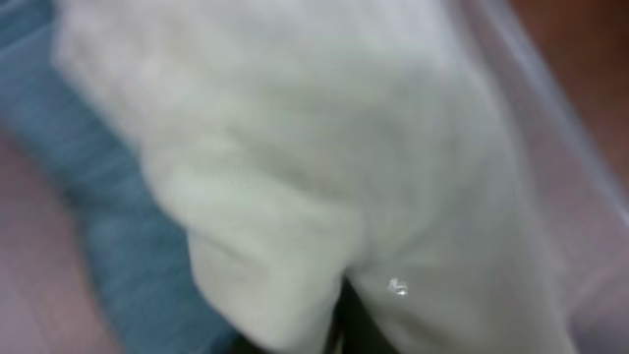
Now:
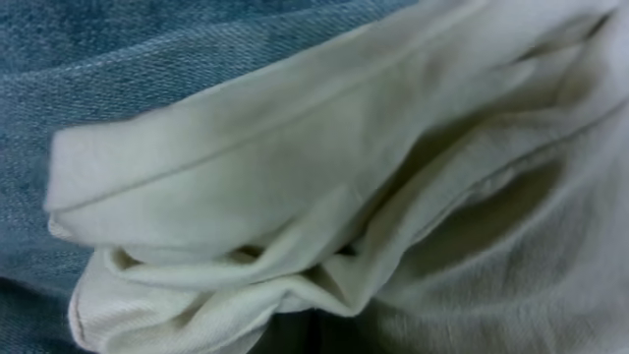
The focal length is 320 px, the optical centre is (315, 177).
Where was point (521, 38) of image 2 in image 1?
out of view
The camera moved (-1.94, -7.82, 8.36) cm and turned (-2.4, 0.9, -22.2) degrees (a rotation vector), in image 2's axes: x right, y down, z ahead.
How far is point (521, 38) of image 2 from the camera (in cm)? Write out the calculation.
Match in image 1: out of view, so can't triangulate
Depth ~ 10.5 cm
